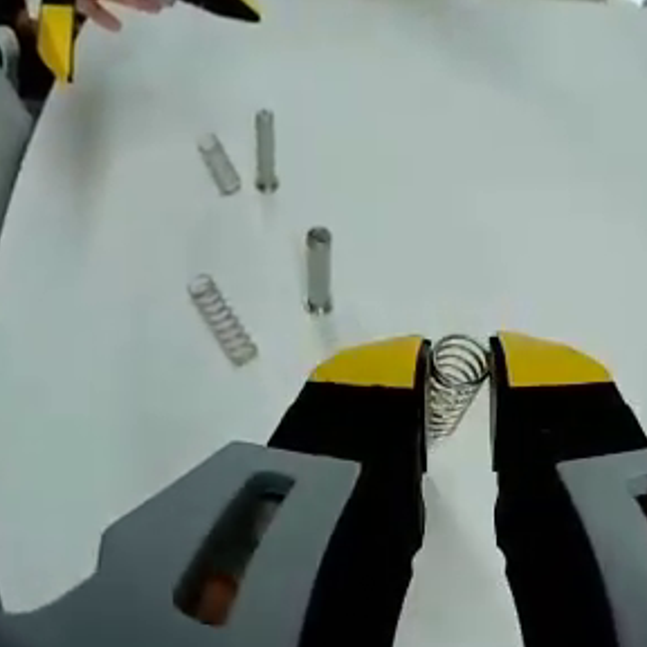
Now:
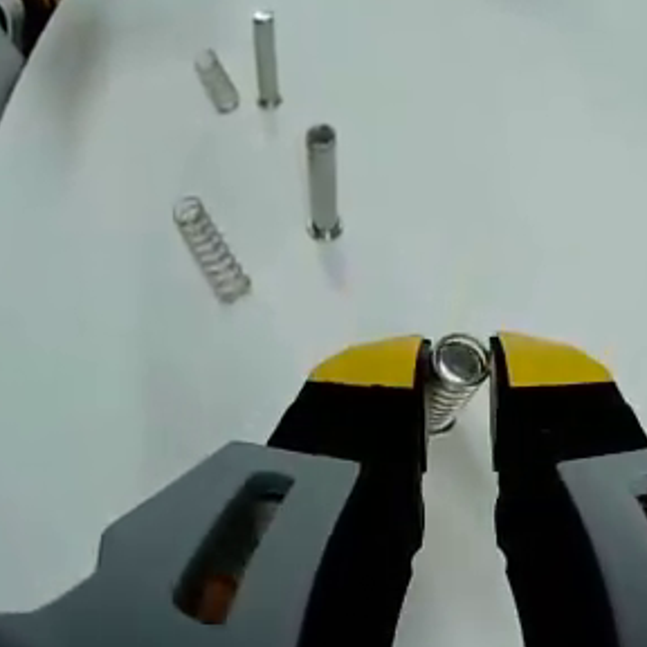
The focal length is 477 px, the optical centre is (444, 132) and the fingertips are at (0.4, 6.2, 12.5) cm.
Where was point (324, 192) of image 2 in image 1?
[319, 277]
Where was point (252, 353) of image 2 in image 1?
[259, 409]
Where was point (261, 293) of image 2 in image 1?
[265, 357]
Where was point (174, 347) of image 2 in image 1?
[192, 400]
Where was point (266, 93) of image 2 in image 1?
[264, 176]
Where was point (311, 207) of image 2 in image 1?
[307, 286]
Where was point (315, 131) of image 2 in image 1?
[314, 232]
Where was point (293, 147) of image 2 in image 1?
[291, 233]
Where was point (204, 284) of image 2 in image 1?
[217, 349]
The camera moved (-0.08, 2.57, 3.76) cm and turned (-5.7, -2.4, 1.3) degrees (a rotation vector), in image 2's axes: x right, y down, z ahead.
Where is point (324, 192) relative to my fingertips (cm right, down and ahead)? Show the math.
In image 1: (319, 277)
Lens distortion: too large to triangulate
Depth: about 19.0 cm
Right of the camera = (x - centre x) * depth / focal length = (324 - 444) * 19.0 / 477 = -4.8 cm
Down from the camera = (y - centre y) * depth / focal length = (192 - 132) * 19.0 / 477 = 2.4 cm
From the fingertips = (right, down, depth) - fingertips = (-4.8, 2.4, 19.0) - (0.4, 6.2, 12.5) = (-5.2, -3.8, 6.5) cm
Between the fingers? no
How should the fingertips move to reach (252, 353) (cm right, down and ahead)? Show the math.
In image 1: (259, 409)
Lens distortion: too large to triangulate
Depth: about 15.7 cm
Right of the camera: about -7.3 cm
Down from the camera: about 8.4 cm
From the fingertips = (right, down, depth) - fingertips = (-7.3, 8.4, 15.7) - (0.4, 6.2, 12.5) = (-7.7, 2.2, 3.2) cm
Between the fingers? no
